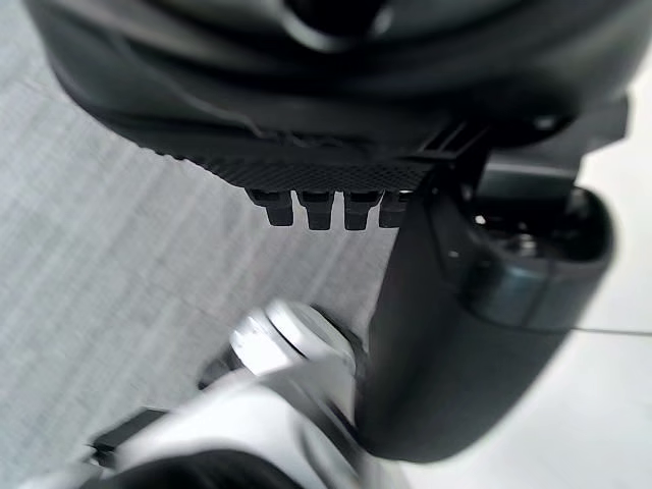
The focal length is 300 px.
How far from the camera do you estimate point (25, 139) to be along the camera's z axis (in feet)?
2.076

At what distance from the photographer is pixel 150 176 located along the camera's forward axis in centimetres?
61.4

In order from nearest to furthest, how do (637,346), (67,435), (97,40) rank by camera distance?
1. (97,40)
2. (637,346)
3. (67,435)

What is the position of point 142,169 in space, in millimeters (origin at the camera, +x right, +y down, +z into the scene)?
(-404, -188, 615)

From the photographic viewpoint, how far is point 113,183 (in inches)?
23.99

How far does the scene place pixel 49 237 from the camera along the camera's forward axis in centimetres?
61.5

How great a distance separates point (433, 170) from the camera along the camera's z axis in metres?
0.061

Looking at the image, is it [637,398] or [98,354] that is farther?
[98,354]

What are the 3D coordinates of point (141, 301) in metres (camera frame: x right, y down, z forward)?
(-0.394, 0.077, 0.598)

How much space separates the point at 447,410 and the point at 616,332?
0.288 metres

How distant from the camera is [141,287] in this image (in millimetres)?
592

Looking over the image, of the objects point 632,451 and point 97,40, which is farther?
point 632,451

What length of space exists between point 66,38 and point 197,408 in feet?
0.395

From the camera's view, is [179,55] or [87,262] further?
[87,262]

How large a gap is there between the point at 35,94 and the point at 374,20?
0.967 m

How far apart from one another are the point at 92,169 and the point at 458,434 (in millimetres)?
811

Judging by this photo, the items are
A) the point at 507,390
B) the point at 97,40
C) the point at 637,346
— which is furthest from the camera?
the point at 637,346

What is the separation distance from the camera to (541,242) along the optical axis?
53 mm

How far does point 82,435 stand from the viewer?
22.90 inches

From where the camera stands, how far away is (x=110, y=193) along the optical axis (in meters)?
0.608

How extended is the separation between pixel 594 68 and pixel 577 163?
0.045 ft

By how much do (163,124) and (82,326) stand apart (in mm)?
747

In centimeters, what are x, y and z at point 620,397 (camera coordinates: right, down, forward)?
(21.3, 10.3, 22.9)
